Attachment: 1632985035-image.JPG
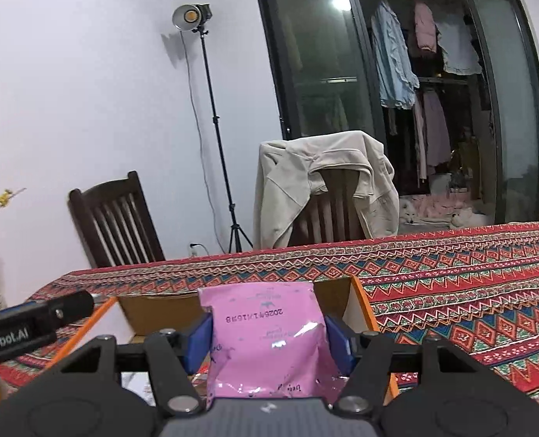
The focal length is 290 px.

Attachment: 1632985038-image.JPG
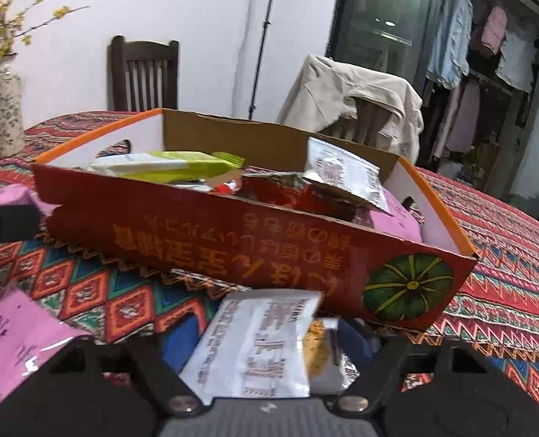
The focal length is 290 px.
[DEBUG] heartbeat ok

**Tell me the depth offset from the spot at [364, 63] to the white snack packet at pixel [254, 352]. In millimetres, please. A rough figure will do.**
Looks like -1598 mm.

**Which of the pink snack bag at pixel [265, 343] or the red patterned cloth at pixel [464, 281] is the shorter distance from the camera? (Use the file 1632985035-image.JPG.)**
The pink snack bag is the nearer one.

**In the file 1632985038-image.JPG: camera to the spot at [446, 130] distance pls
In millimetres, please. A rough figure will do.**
Estimated at 2581 mm.

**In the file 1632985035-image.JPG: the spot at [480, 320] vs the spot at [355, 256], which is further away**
the spot at [355, 256]

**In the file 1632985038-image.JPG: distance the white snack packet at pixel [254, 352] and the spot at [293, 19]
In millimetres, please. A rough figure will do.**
About 1900 mm.

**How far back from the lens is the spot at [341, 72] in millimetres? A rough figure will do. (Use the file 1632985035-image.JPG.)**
I'd say 1792 mm.

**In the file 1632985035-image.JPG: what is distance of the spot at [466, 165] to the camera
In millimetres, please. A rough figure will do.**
The camera is 3113 mm from the spot at [466, 165].

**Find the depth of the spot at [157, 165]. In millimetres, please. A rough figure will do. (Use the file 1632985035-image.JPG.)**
It's roughly 1323 mm from the lens.

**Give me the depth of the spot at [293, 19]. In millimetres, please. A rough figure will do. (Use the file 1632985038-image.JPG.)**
Roughly 1489 mm from the viewpoint.

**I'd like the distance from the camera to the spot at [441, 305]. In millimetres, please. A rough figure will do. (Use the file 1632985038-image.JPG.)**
I'd estimate 163 mm.

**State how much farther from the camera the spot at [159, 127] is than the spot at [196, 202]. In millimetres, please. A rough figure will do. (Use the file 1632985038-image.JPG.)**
Looks like 207 mm.

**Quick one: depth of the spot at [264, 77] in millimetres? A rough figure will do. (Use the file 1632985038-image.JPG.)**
Looks like 1658 mm.

